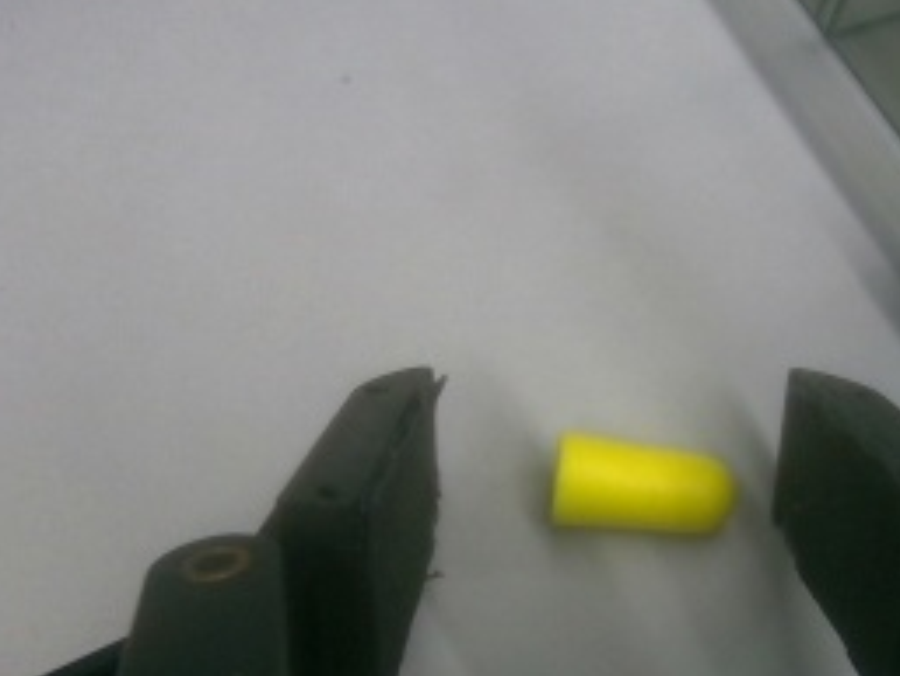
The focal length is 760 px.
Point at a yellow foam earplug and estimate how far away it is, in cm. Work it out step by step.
Location: (628, 488)
Edges: (558, 477), (733, 493)
Apparent size = √((733 - 558)² + (493 - 477)²) = 176 px
Physical size ≈ 2.4 cm
Distance = focal length × physical size / apparent size = 760 × 2.4 / 176 = 10.4 cm
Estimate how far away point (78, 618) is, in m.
0.103
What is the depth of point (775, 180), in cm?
13.1
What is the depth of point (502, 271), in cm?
12.4
